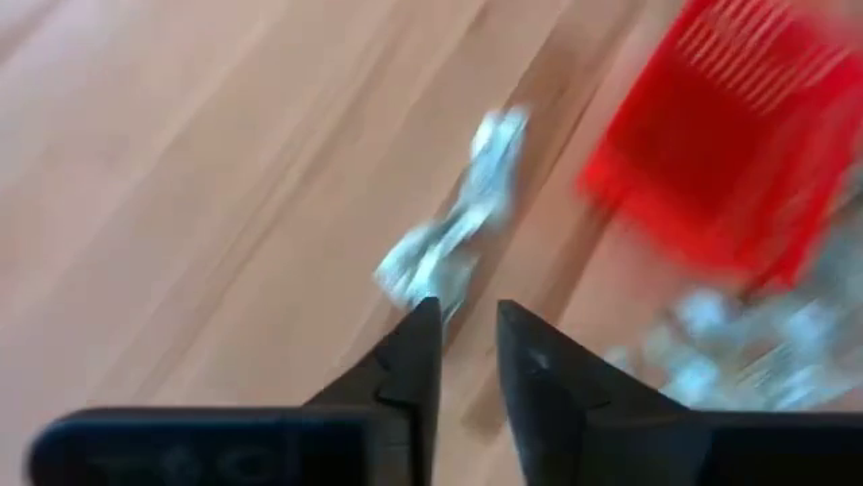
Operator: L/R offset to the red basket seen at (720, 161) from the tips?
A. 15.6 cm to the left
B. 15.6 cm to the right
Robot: B.
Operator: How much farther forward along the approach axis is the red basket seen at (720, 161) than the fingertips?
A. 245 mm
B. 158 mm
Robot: B.
